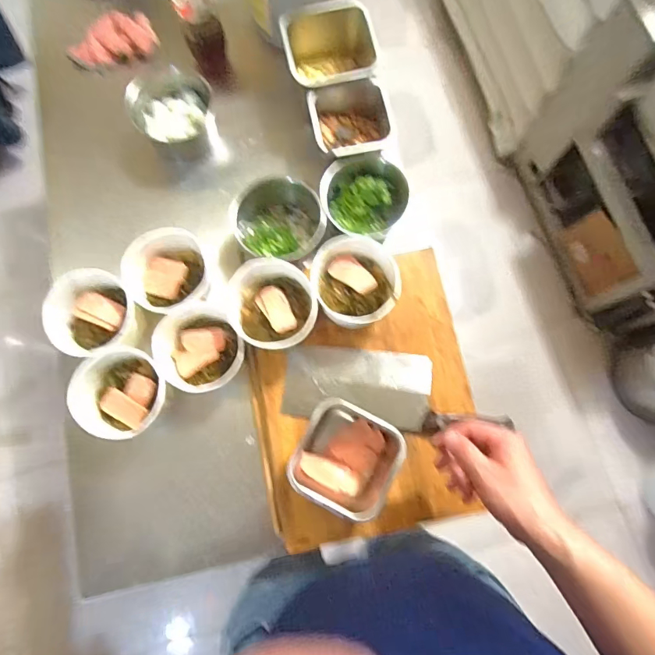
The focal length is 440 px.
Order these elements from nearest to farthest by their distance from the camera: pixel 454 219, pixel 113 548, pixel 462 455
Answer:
pixel 462 455, pixel 113 548, pixel 454 219

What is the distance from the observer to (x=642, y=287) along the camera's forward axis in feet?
4.151

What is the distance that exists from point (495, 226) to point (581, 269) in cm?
32.2

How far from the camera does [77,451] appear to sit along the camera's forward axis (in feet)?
2.067

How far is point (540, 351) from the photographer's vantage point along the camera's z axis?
150.6 centimetres

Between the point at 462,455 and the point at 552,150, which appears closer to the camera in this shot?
the point at 462,455

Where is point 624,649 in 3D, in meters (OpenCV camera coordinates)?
(0.241, 0.261, 0.357)

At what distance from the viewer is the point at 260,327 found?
2.075ft

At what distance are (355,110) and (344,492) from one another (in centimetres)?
59.7

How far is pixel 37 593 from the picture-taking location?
138.5 centimetres

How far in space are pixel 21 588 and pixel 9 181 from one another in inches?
52.44

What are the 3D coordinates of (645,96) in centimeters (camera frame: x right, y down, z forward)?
(77.2, -56.2, 106.7)

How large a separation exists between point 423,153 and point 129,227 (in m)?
1.263

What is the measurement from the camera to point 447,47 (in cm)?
179.7

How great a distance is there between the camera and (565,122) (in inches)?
52.05

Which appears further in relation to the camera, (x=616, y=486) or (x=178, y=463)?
(x=616, y=486)

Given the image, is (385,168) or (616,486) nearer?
(385,168)

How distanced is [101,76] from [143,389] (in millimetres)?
578

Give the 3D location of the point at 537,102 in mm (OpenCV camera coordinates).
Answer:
(664, -711, 1388)

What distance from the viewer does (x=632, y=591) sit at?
0.360 m

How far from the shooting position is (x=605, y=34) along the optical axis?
3.581 ft

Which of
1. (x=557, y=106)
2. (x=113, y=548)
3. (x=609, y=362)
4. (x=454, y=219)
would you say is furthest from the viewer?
(x=454, y=219)

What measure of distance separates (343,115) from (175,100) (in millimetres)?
280
